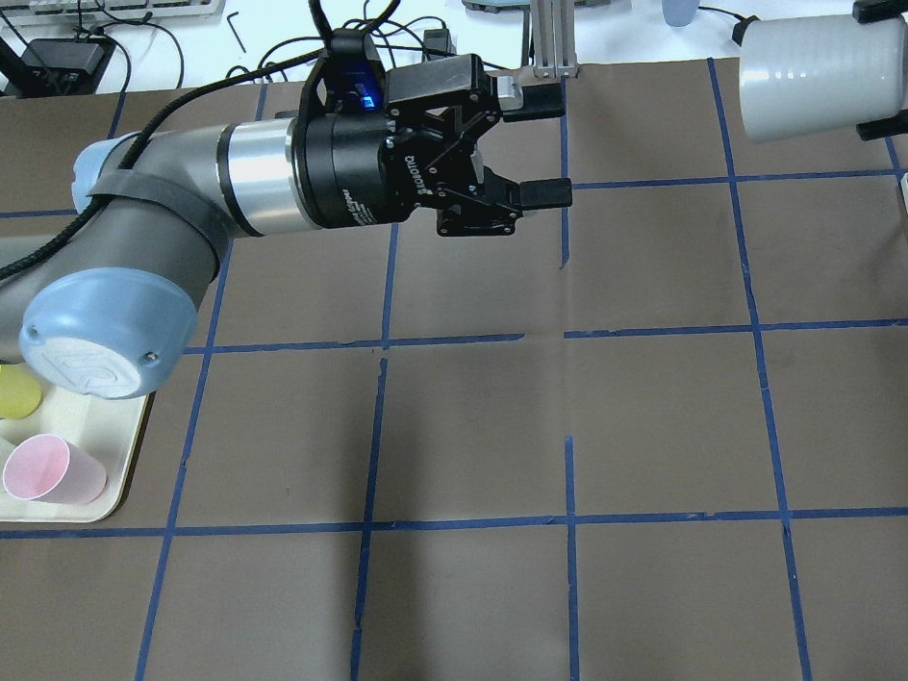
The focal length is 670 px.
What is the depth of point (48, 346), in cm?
35.3
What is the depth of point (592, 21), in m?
1.228
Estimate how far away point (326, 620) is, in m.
0.752
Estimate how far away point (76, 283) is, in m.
0.353
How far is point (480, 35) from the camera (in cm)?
122.9
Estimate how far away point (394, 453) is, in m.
0.830
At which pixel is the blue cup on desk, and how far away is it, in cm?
(678, 13), 118.9 cm
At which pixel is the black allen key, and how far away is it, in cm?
(229, 18), 129.0 cm
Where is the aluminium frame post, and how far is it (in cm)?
(554, 26), 97.8 cm
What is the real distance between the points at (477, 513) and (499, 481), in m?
0.045
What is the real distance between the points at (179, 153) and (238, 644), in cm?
56.7
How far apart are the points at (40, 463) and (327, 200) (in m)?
0.638
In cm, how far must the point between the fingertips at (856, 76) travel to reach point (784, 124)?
4.7
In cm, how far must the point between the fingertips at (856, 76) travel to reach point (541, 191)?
21.6
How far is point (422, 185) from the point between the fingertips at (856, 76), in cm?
27.9
